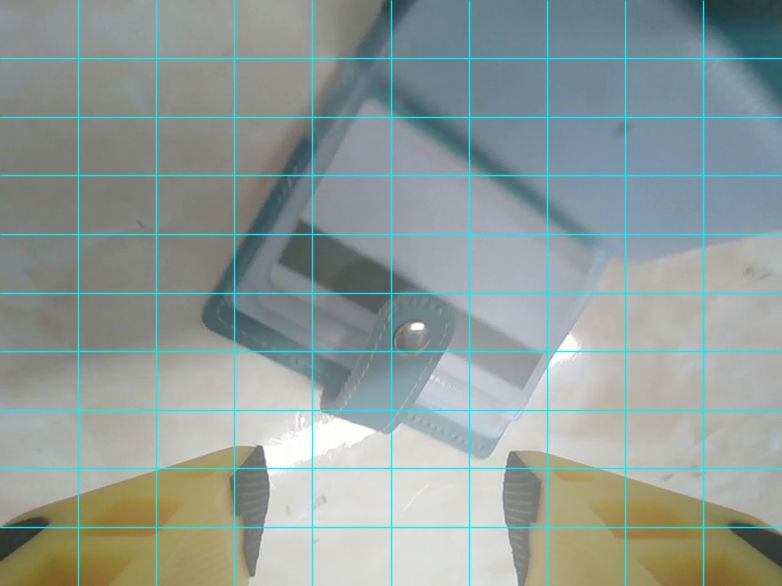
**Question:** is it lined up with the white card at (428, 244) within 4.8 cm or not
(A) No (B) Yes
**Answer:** (B)

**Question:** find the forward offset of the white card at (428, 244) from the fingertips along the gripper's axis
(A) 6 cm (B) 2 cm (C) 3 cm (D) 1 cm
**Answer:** (A)

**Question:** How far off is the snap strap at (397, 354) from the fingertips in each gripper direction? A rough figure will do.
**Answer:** 0 cm right, then 0 cm up, then 4 cm forward

